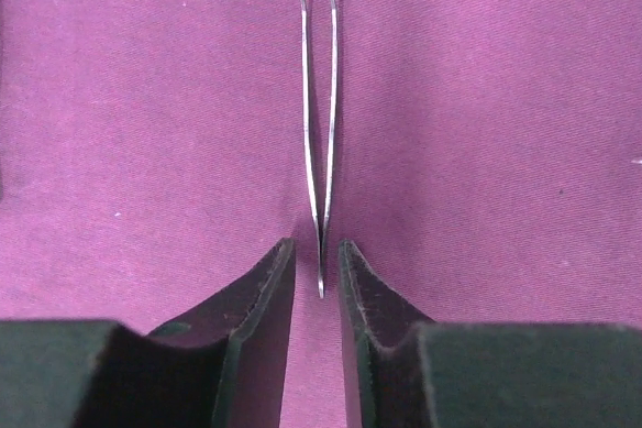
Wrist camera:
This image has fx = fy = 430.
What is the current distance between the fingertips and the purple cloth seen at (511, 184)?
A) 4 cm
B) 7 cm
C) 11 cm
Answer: B)
